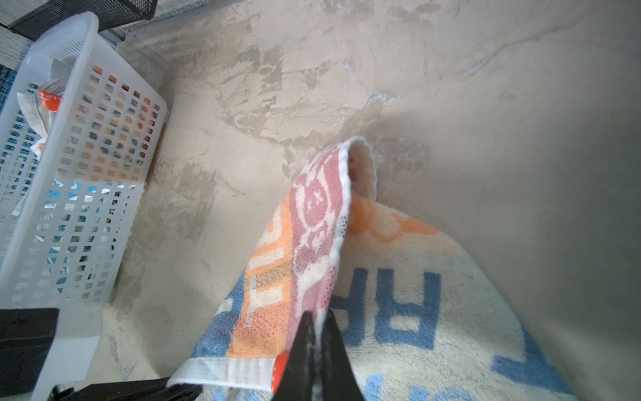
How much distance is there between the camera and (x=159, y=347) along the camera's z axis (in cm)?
24.3

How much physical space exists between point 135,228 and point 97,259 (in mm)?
51

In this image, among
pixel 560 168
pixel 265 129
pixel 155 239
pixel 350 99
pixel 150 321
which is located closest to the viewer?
pixel 560 168

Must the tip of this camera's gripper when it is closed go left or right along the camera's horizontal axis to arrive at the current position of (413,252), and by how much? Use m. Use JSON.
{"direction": "right", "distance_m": 0.063}

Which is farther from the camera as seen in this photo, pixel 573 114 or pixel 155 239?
pixel 155 239

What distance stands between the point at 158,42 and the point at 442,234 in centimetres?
51.2

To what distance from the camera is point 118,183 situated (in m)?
0.273

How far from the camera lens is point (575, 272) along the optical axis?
11.9cm

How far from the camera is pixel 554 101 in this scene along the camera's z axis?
0.450ft

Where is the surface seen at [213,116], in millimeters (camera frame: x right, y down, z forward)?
(-128, -94, 280)

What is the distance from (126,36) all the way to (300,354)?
65.5cm

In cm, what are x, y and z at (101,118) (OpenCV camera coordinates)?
(-23.4, -8.1, 24.5)

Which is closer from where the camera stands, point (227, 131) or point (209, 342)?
point (209, 342)

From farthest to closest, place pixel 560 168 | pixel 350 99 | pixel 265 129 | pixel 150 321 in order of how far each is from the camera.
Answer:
pixel 150 321, pixel 265 129, pixel 350 99, pixel 560 168

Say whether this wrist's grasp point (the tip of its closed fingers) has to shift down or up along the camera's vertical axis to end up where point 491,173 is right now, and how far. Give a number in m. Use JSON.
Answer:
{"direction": "up", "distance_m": 0.065}

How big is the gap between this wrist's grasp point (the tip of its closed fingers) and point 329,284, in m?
0.017

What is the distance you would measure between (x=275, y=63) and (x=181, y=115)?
0.520 ft

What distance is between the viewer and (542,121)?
13.8cm

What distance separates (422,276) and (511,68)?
14.2 cm

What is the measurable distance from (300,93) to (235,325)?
0.661ft

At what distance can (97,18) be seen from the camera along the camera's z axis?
23.0 centimetres

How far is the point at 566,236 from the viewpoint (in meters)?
0.123

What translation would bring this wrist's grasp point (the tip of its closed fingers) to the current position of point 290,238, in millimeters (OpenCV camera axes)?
(-19, -22, 73)

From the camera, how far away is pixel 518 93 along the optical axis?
0.478 ft

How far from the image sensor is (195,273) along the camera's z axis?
0.241 meters

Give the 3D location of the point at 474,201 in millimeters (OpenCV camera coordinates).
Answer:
(101, 2, 145)

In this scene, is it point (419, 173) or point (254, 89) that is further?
point (254, 89)
